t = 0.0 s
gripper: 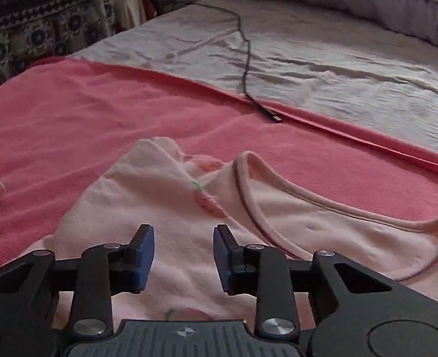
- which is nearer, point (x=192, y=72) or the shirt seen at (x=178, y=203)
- The shirt seen at (x=178, y=203).
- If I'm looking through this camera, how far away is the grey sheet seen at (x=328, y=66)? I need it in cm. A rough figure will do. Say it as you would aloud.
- Forty-five centimetres.
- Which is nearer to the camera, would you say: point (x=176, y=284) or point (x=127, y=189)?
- Point (x=176, y=284).
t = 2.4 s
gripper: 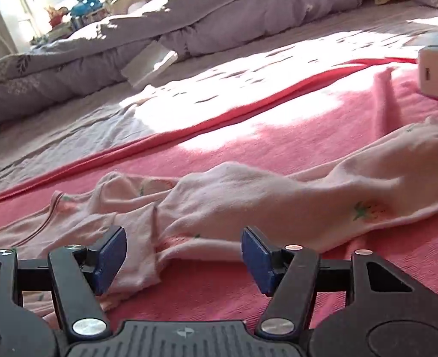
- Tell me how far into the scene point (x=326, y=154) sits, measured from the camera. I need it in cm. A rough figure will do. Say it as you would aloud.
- Twenty-eight centimetres.
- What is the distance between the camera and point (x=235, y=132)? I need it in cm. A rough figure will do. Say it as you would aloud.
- Thirty-seven centimetres.
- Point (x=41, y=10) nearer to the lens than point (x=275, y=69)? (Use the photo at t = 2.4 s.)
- No.
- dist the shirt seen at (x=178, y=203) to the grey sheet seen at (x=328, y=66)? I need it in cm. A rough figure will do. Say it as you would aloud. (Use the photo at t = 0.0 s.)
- Thirty-five centimetres.
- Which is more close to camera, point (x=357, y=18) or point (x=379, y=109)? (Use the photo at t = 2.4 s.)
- Point (x=379, y=109).
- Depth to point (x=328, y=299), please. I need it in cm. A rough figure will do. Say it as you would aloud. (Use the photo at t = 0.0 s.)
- Seven centimetres.
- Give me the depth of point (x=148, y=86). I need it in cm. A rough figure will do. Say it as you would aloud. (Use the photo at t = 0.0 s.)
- Forty centimetres.
